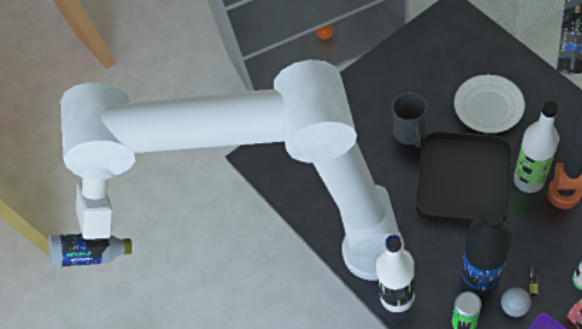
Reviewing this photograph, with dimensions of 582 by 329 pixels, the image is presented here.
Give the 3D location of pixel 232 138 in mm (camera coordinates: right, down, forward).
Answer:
(-89, -40, 1116)

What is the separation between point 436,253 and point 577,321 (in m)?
0.346

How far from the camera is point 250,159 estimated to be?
1771 millimetres

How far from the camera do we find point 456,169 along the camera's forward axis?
5.453ft

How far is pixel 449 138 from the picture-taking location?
1.704 m

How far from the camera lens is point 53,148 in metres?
2.699

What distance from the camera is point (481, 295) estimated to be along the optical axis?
1.493 metres

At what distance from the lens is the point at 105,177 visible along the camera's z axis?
1.233 m

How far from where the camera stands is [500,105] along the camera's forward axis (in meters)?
1.732

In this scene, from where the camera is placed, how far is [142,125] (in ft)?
3.786

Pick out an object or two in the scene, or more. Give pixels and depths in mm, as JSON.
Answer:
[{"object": "tray", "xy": [463, 176], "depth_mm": 1649}, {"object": "plate", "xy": [489, 104], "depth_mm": 1740}, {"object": "mug", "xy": [409, 111], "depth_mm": 1735}]

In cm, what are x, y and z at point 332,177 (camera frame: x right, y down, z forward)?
(7.2, 2.3, 119.8)
